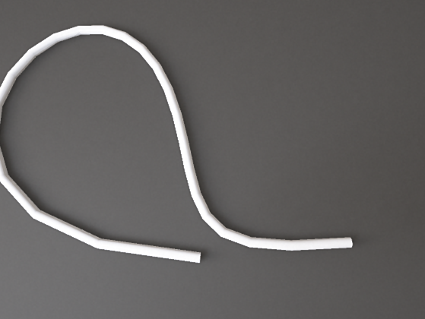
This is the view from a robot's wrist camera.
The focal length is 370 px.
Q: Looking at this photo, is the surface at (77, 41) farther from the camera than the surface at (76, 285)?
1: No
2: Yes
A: 2
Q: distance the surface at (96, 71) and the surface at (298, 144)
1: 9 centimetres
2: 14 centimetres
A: 2
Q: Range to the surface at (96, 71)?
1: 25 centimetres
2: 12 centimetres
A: 1
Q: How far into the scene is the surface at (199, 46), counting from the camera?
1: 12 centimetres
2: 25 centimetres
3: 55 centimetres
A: 2
